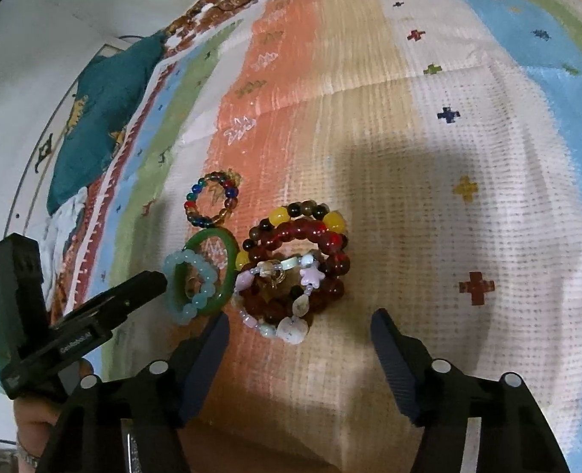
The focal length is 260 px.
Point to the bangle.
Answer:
(229,245)

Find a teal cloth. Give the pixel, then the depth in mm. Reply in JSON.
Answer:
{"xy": [100, 117], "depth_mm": 505}

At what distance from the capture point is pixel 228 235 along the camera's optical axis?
0.205 metres

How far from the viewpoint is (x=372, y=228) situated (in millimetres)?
148

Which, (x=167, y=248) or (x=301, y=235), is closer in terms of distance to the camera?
(x=301, y=235)

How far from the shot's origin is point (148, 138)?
40.5 centimetres

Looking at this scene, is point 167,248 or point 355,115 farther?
point 167,248

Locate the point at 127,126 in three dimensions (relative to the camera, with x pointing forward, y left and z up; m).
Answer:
(0.534, 0.420, 0.286)

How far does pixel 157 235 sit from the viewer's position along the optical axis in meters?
0.267

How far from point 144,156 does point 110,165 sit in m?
0.224

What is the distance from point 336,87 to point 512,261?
0.193m

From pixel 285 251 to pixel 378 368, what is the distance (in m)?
0.094

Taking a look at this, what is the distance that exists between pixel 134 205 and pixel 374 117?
33.5 centimetres

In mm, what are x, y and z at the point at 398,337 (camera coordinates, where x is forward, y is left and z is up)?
(85, -39, -37)

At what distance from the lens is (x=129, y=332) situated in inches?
9.47

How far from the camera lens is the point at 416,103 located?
157 mm

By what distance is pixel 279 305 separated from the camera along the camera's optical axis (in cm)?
15.3

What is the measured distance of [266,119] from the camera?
0.769ft

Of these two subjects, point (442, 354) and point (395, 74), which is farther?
point (395, 74)
